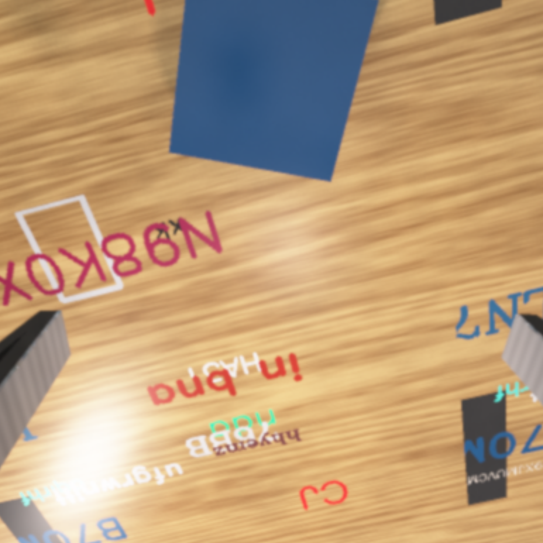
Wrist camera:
From the camera, how far is the block, in cm? No need to be exact. Just the number. Answer: 13
What's the image-vertical offset of the block from the gripper's line in the wrist camera, in cm? No need to be exact. Answer: up: 6
To get the tool pointing straight at the spot at pixel x=88, y=453, which way do I go and by how much, in cm? No need to be exact. Answer: left: 12 / down: 18
Could you estimate how far the spot at pixel x=100, y=382 is from the fingertips of the gripper, in cm? No need to be exact. Just the number. Answer: 19
how far is the spot at pixel x=421, y=461 off the gripper centerline, left or right, in cm? No need to be exact. Answer: right: 11
Approach-axis distance from fingertips to the spot at pixel x=88, y=453, please. Use cm. No need to be exact. Just the number. Answer: 11
How far forward, along the gripper's axis, is the spot at pixel x=421, y=461 from the tips of the jaws, in cm? No need to be exact. Just the number. Answer: 12
